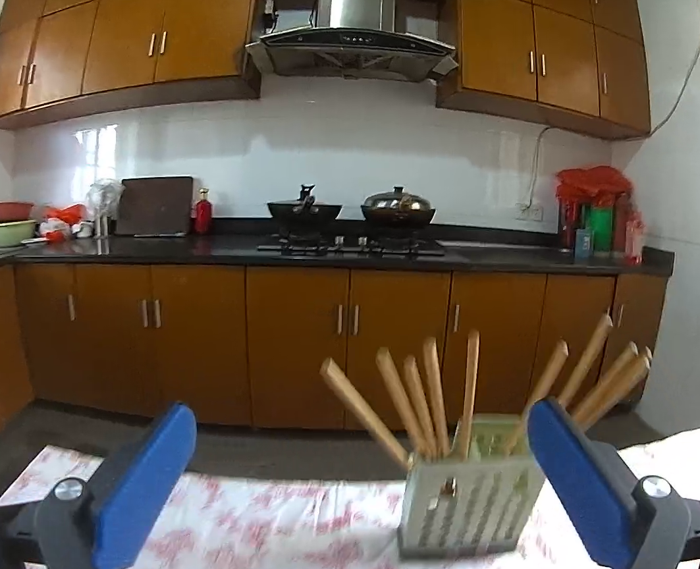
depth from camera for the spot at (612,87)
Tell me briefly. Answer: Depth: 5.1 ft.
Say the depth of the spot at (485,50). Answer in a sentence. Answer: I'd estimate 4.9 ft.
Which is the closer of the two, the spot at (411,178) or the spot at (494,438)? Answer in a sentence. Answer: The closer one is the spot at (494,438).
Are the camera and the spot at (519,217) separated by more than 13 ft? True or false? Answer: false
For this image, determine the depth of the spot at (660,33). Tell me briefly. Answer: About 4.4 ft.
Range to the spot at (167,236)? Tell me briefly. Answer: Estimated at 6.0 ft.
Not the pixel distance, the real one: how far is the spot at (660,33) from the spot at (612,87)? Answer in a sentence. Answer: It's about 1.7 ft.
